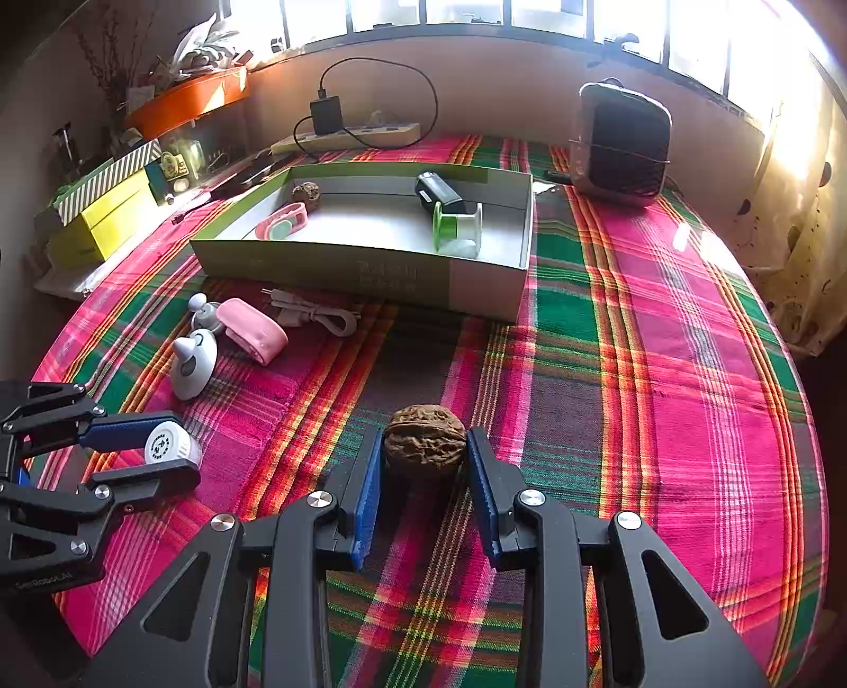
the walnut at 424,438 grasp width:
2.9 cm
